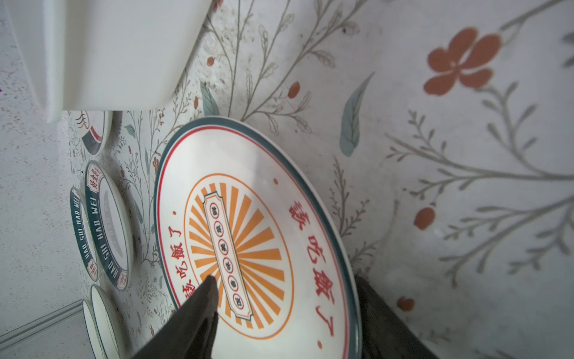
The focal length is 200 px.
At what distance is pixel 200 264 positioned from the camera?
0.162m

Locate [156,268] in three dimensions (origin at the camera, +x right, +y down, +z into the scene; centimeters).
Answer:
(-15.8, 10.7, 24.8)

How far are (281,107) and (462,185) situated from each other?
8.4cm

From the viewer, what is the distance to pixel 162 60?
0.134 m

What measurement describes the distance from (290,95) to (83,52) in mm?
105

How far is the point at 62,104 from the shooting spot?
10.8 centimetres

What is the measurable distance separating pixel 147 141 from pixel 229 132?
0.153 m

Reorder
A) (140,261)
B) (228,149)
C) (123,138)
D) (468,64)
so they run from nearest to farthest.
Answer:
(468,64) < (228,149) < (123,138) < (140,261)

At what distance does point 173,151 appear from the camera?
0.149m

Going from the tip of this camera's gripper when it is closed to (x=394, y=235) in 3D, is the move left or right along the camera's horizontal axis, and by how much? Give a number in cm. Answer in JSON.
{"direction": "right", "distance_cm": 4.6}

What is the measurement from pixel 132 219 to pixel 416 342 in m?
0.326

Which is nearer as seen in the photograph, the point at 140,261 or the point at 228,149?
the point at 228,149

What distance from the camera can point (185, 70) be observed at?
0.515 ft

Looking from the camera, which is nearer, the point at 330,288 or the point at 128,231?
the point at 330,288

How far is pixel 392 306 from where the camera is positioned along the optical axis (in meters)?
0.090

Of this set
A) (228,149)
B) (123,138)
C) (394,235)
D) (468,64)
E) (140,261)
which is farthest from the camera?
(140,261)

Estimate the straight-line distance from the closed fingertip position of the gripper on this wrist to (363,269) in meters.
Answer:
0.038

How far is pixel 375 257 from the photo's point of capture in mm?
91

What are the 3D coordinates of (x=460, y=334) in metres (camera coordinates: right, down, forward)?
(0.068, 0.057, 0.077)

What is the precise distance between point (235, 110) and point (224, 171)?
0.038 meters

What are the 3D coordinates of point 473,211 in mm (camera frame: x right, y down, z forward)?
(66, 11, 70)

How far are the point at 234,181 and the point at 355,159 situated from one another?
2.81 inches

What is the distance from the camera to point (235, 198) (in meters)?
0.127

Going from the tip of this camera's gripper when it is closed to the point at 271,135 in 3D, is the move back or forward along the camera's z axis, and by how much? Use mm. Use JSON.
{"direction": "forward", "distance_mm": 21}

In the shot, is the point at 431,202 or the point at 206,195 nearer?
the point at 431,202

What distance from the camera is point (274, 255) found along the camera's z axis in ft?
0.382

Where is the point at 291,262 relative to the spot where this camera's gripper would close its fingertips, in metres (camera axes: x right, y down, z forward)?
(0.003, -0.007, 0.014)
